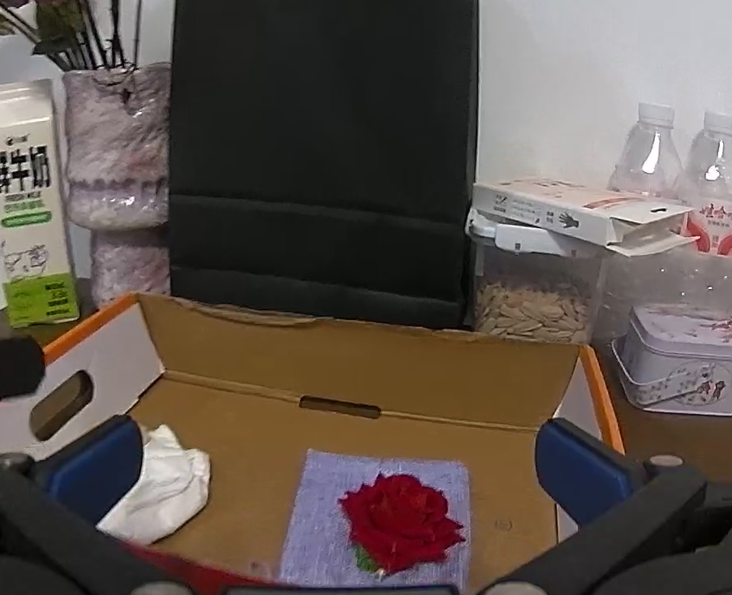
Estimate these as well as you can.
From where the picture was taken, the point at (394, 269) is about 467 millimeters away.
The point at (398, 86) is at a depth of 417 millimeters.
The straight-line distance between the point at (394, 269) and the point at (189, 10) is 272 millimeters.
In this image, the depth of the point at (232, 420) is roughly 405 millimeters.
